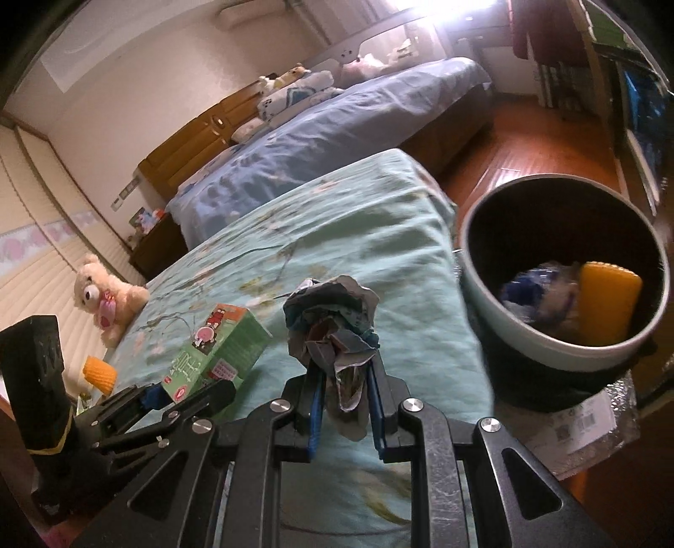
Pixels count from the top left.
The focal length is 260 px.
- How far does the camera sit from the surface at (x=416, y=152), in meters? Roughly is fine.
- roughly 0.86 meters
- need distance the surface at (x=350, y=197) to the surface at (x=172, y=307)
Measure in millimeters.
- roughly 330 millimeters
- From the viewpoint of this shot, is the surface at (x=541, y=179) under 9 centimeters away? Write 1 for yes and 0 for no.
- 0
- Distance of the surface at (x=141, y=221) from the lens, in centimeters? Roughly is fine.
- roughly 167 centimeters
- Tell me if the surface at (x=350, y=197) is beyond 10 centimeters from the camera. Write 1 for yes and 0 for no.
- 1
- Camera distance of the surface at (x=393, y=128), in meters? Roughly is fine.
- roughly 0.72 meters
